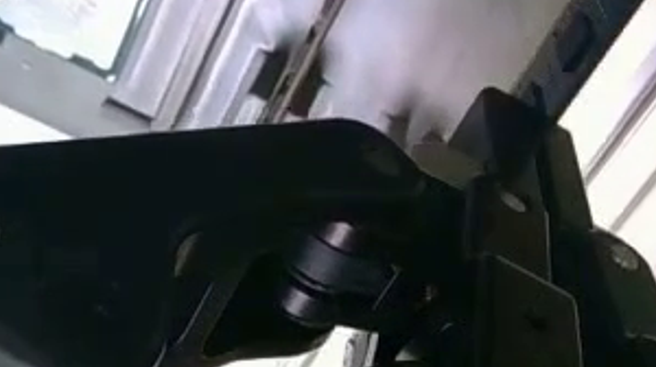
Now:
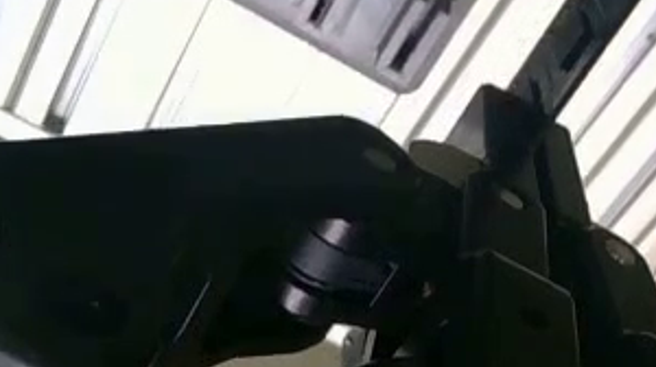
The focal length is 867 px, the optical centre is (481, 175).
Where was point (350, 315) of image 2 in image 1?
on the gripper
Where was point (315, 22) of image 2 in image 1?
hidden
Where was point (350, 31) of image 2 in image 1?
hidden
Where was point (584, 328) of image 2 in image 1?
on the gripper
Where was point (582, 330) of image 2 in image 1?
on the gripper
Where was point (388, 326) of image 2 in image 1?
on the gripper
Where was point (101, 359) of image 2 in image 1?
on the gripper
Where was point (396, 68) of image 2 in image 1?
hidden
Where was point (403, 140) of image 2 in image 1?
hidden
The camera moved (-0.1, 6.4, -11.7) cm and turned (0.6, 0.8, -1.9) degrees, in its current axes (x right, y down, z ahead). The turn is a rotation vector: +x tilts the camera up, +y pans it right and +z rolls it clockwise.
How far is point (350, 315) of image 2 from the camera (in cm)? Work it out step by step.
Same point in image 1: it moves with the camera, so can't triangulate
Depth ≈ 10.7 cm
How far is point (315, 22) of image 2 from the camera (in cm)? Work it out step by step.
Same point in image 1: hidden, so can't triangulate
Depth ≈ 32.9 cm
